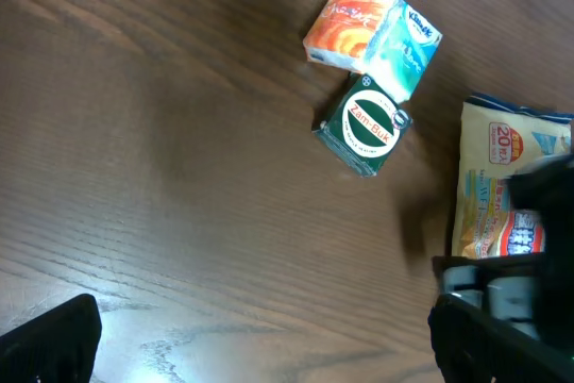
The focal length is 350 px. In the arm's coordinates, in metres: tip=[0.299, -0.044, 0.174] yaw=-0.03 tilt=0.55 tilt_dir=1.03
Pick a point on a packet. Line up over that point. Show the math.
Packet: pixel (361, 129)
Going straight down, the gripper lands at: (191, 238)
Gap right in the image ≈ 0.133 m
Gap up in the image ≈ 0.090 m
Image right, in the arm's axes = (cos(yaw), sin(yaw)) = (cos(-0.03), sin(-0.03)) = (1.000, -0.030)
Image up, in the arm's axes = (-sin(yaw), cos(yaw)) = (0.030, 1.000)
Move = gap right × image right + gap up × image up = 0.133 × (1.000, -0.030) + 0.090 × (0.030, 1.000) = (0.136, 0.086) m
Target = tip + move = (0.299, -0.044) + (0.136, 0.086) = (0.435, 0.042) m
Length of the move = √(0.136² + 0.086²) = 0.161 m
Lined up before the move (within 0.02 m)? 0.161 ≥ 0.02, so no
